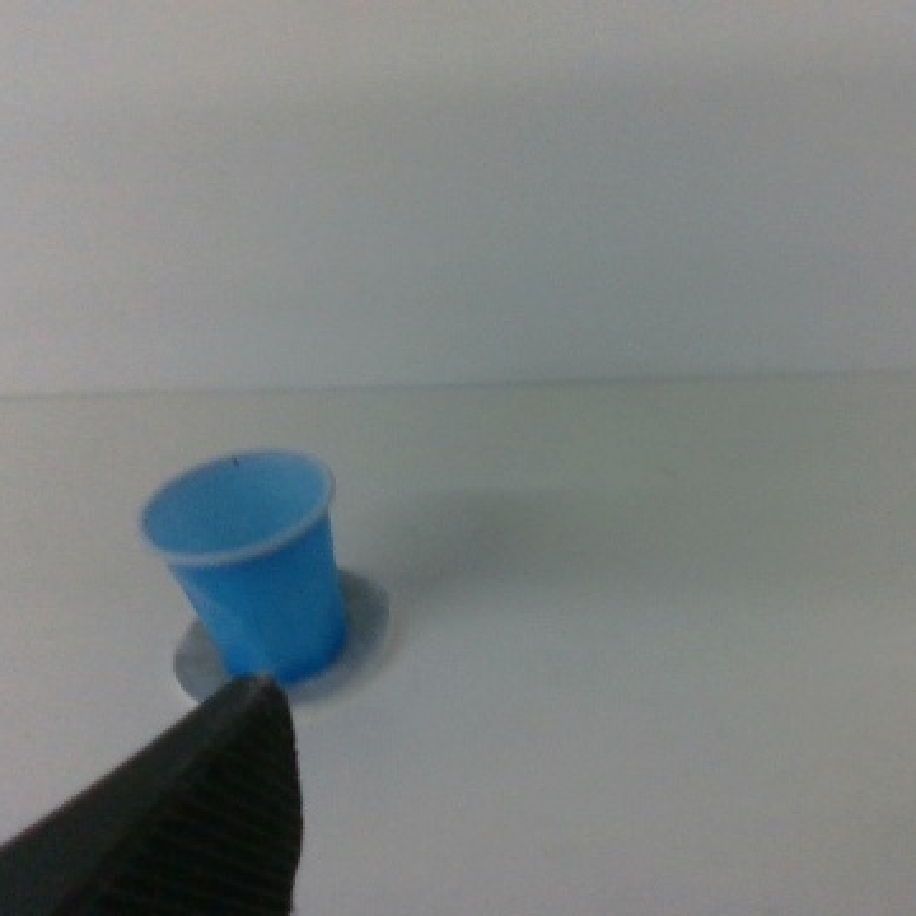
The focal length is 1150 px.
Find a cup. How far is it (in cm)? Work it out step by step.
Location: (255, 561)
Edge pixels: (174, 579), (336, 563)
Size in pixels = √((336 − 174)² + (579 − 563)²) = 163 px
Actual size ≈ 5.8 cm
Distance from the camera = focal length × actual size / size in pixels = 1150 × 5.8 / 163 = 40.9 cm
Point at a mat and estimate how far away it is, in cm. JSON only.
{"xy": [362, 639], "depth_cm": 47.5}
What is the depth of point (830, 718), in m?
0.42
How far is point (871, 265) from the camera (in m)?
0.59
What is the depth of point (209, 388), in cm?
67.7
